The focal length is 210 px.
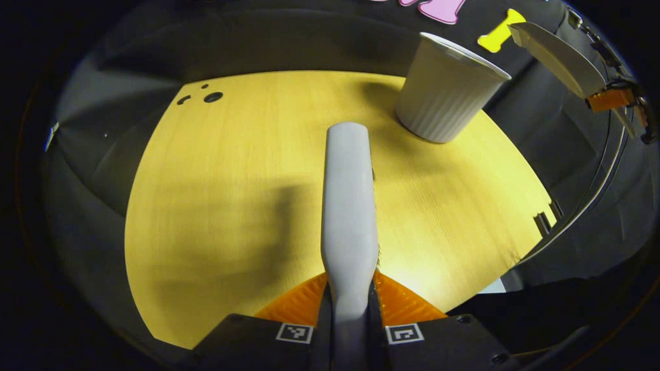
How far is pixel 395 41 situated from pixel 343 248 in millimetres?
711

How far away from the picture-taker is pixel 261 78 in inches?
20.60

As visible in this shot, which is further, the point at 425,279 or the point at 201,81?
the point at 201,81

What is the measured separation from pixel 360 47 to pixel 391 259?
26.12 inches

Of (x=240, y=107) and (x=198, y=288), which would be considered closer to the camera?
(x=198, y=288)

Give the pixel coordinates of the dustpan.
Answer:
(558, 58)

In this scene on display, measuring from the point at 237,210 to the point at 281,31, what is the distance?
0.538 m

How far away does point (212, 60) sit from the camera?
1.413 ft

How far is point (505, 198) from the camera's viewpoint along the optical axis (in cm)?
36.9

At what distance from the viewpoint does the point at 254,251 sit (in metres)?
0.249

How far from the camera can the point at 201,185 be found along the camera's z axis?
0.968 ft

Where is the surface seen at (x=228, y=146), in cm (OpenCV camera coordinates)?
(-19.3, -8.1, 35.0)

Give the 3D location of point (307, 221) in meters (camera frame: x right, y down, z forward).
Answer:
(-0.033, 0.058, 0.287)

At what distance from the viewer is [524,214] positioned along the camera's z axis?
346mm

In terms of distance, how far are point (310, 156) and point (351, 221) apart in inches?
10.30

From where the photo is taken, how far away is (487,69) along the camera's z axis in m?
0.223

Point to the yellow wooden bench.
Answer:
(223,203)

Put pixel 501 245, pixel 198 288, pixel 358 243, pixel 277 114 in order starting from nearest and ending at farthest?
pixel 358 243 < pixel 198 288 < pixel 501 245 < pixel 277 114

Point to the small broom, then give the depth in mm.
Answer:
(348, 216), 119 mm

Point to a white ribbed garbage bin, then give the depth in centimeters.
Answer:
(445,90), 30.9 centimeters

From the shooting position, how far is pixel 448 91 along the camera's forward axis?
0.307 m
